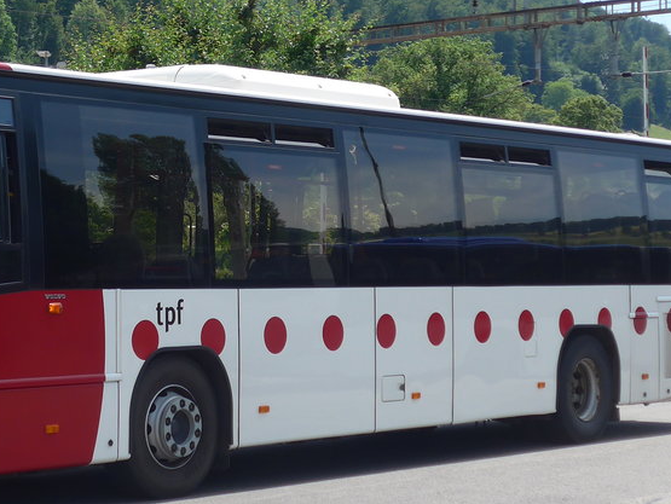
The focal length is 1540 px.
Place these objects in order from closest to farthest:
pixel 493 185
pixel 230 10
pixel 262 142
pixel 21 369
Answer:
pixel 21 369
pixel 262 142
pixel 493 185
pixel 230 10

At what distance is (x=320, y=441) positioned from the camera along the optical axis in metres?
17.2

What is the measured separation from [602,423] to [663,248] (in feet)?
7.26

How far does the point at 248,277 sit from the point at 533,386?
453 centimetres

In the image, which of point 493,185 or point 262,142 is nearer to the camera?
point 262,142

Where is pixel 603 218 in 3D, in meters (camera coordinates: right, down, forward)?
(2.88, -0.37, 16.86)

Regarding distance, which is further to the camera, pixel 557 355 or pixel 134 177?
pixel 557 355

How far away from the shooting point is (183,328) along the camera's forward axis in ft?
38.6

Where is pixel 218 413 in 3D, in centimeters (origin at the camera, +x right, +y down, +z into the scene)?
(-93, 128, 1222)

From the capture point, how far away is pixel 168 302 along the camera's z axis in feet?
38.3

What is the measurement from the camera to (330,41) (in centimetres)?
3015

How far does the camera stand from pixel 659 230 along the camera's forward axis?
1780cm

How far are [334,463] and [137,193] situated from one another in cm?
432

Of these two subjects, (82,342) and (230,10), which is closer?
(82,342)

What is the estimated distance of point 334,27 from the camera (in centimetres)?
3039

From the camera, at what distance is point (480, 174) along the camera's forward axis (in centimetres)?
1504

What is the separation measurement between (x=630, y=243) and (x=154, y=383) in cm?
743

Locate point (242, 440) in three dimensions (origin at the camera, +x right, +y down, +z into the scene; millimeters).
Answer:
(-737, 1488, 12258)

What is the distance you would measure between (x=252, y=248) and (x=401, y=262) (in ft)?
6.57

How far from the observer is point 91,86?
11.3m

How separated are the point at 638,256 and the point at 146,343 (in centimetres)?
769

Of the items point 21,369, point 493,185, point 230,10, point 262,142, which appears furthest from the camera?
point 230,10

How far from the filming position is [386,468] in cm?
1428
